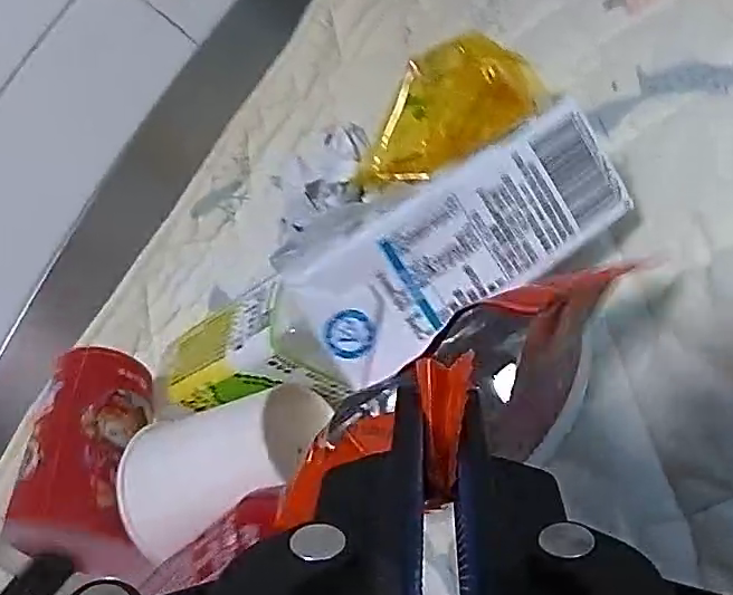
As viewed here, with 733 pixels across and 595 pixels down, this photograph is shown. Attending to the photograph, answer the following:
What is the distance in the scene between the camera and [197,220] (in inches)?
20.02

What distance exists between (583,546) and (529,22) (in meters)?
0.362

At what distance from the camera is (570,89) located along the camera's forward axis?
306 millimetres

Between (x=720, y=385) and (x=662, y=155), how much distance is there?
103mm

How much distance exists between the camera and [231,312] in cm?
31.2

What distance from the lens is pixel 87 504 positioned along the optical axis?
288mm

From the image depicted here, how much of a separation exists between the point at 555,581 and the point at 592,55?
11.38 inches

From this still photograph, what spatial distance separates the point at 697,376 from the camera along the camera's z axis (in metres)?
0.182

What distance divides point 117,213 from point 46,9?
0.171 meters

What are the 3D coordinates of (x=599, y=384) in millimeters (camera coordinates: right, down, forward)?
(73, 29, 209)

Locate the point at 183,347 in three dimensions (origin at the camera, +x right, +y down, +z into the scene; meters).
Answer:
(-0.093, 0.026, 0.343)

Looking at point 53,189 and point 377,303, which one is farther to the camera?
point 53,189

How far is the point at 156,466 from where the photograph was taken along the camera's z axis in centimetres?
27.1

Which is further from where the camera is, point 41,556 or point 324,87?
point 324,87

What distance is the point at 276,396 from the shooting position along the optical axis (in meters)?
0.258

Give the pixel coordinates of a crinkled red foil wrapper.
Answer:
(517, 336)

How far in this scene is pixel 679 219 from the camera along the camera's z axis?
0.711 ft
